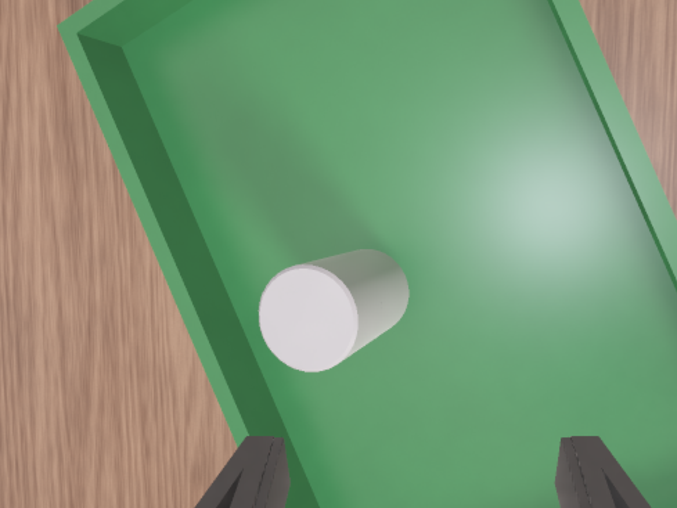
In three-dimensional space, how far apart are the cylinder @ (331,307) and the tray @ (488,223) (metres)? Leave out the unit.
0.069

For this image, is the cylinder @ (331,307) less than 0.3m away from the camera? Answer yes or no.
yes

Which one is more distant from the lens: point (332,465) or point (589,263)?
point (332,465)

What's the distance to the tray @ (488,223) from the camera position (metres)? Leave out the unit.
0.213

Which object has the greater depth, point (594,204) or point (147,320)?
point (147,320)

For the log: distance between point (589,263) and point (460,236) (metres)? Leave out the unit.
0.045

